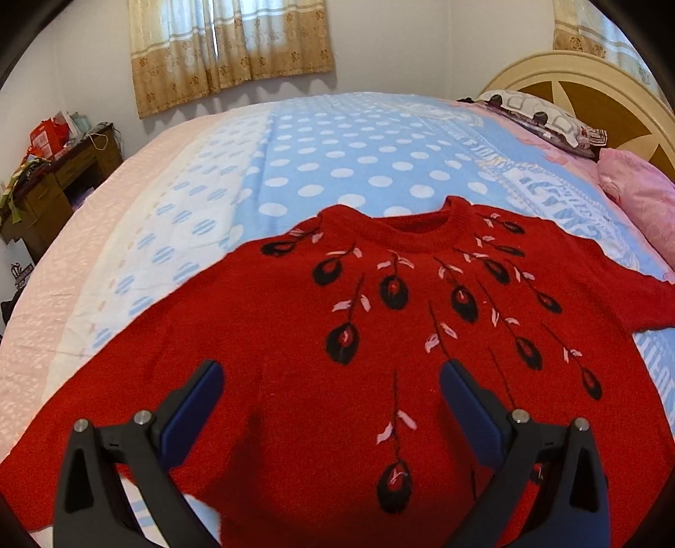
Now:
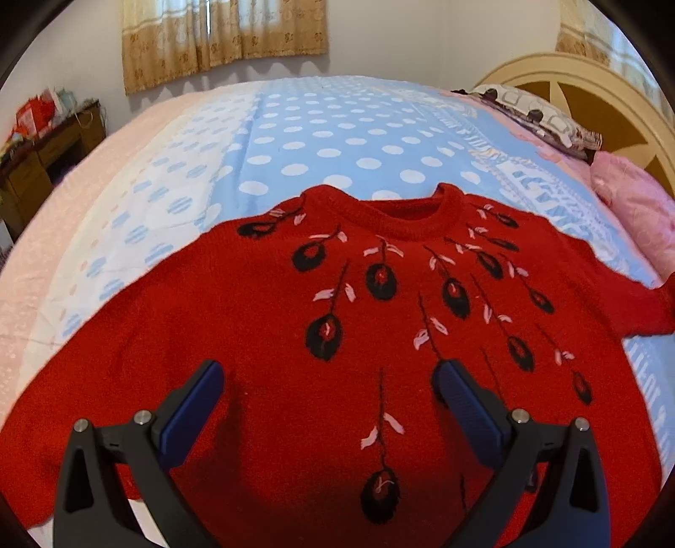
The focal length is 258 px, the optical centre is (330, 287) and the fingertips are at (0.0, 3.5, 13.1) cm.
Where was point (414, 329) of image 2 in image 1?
[425, 334]
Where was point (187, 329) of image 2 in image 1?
[216, 339]
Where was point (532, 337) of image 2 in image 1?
[539, 337]
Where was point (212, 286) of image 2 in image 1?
[238, 301]
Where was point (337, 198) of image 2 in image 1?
[351, 216]
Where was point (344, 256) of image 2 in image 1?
[360, 270]
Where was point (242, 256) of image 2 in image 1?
[265, 273]
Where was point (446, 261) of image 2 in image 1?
[454, 271]
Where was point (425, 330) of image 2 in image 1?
[435, 334]
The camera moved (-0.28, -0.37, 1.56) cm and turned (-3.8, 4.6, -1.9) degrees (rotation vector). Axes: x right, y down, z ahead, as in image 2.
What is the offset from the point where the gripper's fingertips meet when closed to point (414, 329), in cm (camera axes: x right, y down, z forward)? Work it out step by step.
Same point in image 1: (425, 334)
Lens distortion: too large to triangulate
Estimated depth ≈ 14.8 cm
Right of the camera ≈ 5.1 cm
Down from the camera ≈ 2.5 cm
Offset = (right, down, depth) − fingertips = (5.1, 2.5, 14.8) − (0.0, 3.5, 13.1) = (5.1, -1.0, 1.7) cm
Between the fingers? no
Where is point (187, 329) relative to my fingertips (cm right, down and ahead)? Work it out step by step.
Same point in image 1: (216, 339)
Lens distortion: significant, but it mostly cancels in the depth
With the camera's turn undone = (216, 339) rotated by (3.8, -4.6, 1.9) degrees = (190, 319)
Disparity in y = 319 − 329 = -10 px
Pixels from centre = 319 − 287 = 32 px
Depth = (focal length × move down − pixels from centre × move ahead) / disparity = (258 × (-0.37) − 32 × 1.56) / (-10) = (-95.46 − 49.92) / (-10) = -145.38 / (-10) = 14.5 cm
Right of the camera ≈ -9.1 cm
Down from the camera ≈ 2.7 cm
Offset = (right, down, depth) − fingertips = (-9.1, 2.7, 14.5) − (0.0, 3.5, 13.1) = (-9.1, -0.8, 1.4) cm
Between the fingers? no
